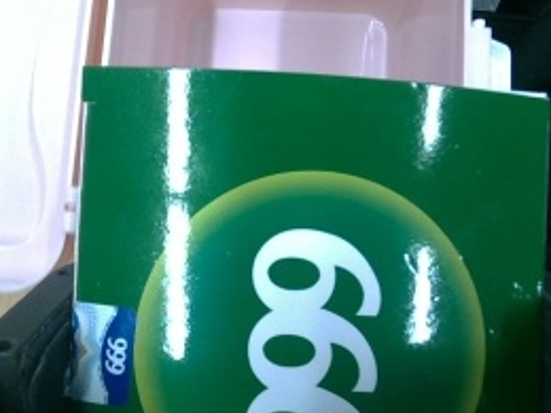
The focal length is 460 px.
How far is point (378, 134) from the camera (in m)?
0.07
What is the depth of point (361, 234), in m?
0.07
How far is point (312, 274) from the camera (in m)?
0.07
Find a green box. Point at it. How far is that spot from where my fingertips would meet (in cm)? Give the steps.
Where the fingertips would meet: pixel (283, 284), depth ≈ 11.4 cm
Green box: pixel (310, 259), depth ≈ 7.3 cm
Forward = object depth - fingertip depth = 7.3 - 11.4 = -4.1 cm
Right of the fingertips ≈ 0.1 cm
Down from the fingertips ≈ -0.7 cm
Distance = √(forward² + right² + down²) = √((-4.1)² + 0.1² + (-0.7)²) = 4.2 cm
